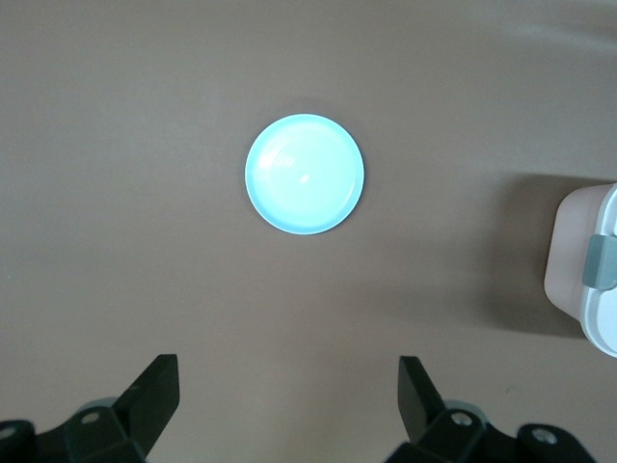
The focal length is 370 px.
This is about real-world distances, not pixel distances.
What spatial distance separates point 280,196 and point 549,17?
1.596 ft

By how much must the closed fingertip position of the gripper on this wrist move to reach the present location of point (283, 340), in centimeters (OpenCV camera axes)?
(-3.7, 11.5, 46.9)

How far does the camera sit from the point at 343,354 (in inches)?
24.89

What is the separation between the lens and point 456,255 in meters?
0.60

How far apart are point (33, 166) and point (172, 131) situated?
0.802 ft

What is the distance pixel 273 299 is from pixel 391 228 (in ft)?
0.75

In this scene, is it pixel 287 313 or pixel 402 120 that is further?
pixel 287 313

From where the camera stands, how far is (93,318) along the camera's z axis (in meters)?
0.64

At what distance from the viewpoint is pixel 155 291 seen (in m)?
0.63

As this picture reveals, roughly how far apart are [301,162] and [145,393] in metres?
0.50

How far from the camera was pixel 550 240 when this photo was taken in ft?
1.95

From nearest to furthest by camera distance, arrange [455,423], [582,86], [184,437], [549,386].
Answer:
[455,423], [582,86], [549,386], [184,437]

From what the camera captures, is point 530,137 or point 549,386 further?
point 549,386

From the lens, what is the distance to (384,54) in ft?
1.88

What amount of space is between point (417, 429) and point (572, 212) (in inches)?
21.42

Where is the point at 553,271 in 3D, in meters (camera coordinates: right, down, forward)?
(0.367, 0.054, 0.561)

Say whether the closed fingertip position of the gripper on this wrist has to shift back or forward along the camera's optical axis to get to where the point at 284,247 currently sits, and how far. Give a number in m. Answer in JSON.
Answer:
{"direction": "forward", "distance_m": 0.450}

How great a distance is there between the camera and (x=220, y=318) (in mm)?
634

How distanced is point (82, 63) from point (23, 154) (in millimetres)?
181

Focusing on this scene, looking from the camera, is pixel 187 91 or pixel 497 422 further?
pixel 497 422

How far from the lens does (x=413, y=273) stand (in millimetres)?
611

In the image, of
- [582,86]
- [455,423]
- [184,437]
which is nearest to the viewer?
[455,423]

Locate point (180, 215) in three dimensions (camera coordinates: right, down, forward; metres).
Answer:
(-0.216, -0.033, 0.615)

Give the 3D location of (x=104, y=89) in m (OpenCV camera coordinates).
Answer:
(-0.333, -0.235, 0.596)

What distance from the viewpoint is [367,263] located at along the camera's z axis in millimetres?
612

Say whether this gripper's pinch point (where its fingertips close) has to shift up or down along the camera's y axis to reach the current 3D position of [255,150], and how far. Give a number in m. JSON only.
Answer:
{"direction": "up", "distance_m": 0.195}

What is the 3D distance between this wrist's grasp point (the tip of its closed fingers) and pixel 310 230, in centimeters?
43.5
